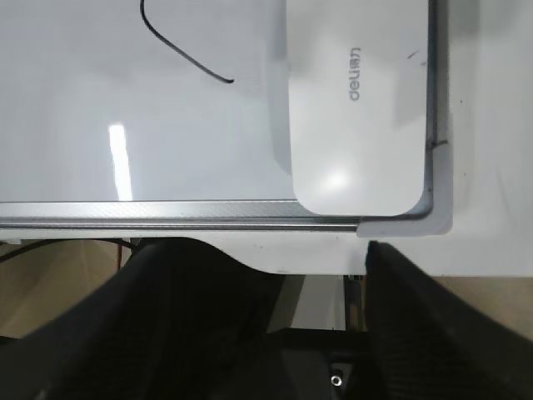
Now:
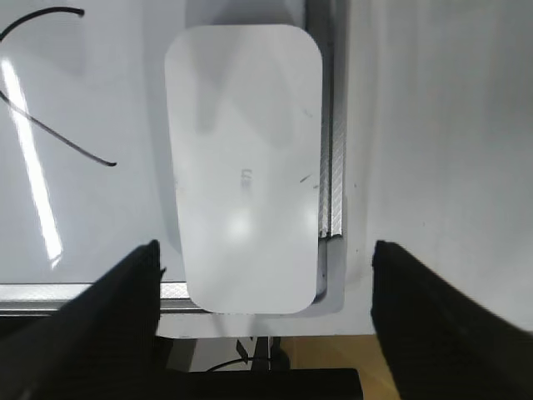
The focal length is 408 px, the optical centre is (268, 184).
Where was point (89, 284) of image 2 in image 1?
[199, 203]
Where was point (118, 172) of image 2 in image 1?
[234, 88]
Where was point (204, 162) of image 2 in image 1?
[316, 46]
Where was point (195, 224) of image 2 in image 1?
[304, 111]
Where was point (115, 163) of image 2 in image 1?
[232, 80]
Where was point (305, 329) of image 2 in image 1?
hidden
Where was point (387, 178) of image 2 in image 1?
[496, 91]
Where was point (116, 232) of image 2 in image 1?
[227, 150]
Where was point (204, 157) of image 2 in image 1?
[316, 42]
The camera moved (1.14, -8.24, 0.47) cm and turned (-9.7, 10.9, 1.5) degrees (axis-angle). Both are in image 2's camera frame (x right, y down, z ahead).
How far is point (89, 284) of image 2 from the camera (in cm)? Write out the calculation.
Match in image 1: (199, 203)
Lens distortion: small
Corrected for the turn = (199, 203) rotated by (9.7, -10.9, -1.5) degrees = (114, 136)
Shift in y = 136 - 284 = -148 px
Pixels from centre = 136 - 184 = -48 px
Depth = (focal length * move down - pixels from centre * move ahead) / shift = (408 * (-8.24) - (-48) * 0.47) / (-148) = (-3361.92 - (-22.56)) / (-148) = -3339.36 / (-148) = 22.6 cm
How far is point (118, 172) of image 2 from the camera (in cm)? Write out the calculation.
Match in image 1: (234, 88)
Lens distortion: small
Corrected for the turn = (234, 88) rotated by (9.7, -10.9, -1.5) degrees = (145, 8)
Shift in y = 8 - 172 = -164 px
Pixels from centre = 8 - 184 = -176 px
Depth = (focal length * move down - pixels from centre * move ahead) / shift = (408 * (-8.24) - (-176) * 0.47) / (-164) = (-3361.92 - (-82.72)) / (-164) = -3279.2 / (-164) = 20.0 cm
